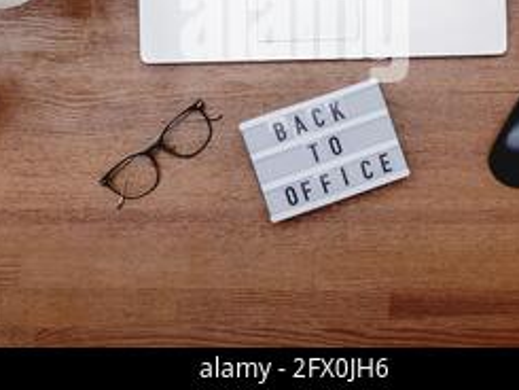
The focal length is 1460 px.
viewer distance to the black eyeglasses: 1.49 m
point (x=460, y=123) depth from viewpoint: 1.48 m
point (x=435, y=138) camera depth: 1.48 m
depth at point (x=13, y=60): 1.48 m
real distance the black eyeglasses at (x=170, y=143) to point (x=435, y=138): 0.27 m
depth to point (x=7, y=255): 1.49 m
